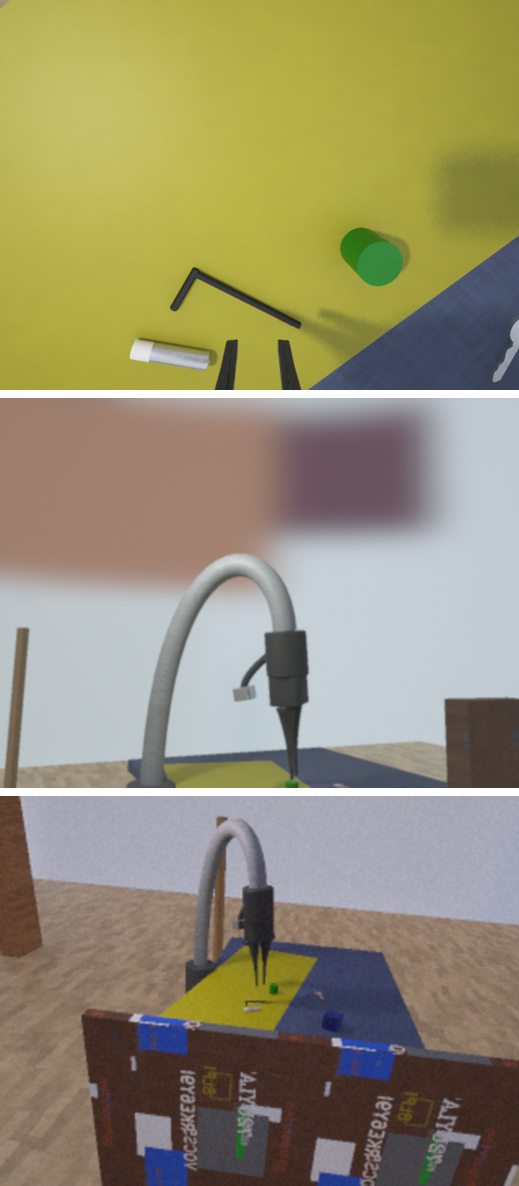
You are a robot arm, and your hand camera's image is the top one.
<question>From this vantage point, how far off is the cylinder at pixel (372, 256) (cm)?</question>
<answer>16.2 cm.</answer>
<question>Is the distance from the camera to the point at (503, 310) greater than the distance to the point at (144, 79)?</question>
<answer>Yep.</answer>
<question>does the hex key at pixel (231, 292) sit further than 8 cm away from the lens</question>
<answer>Yep.</answer>
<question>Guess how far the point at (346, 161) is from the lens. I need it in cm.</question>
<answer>18.0 cm.</answer>
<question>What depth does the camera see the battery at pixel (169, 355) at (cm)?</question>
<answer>18.0 cm.</answer>
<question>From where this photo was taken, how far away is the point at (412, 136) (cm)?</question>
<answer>18.1 cm.</answer>
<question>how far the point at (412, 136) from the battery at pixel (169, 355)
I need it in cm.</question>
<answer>18.8 cm.</answer>
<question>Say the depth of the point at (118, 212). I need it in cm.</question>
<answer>17.3 cm.</answer>
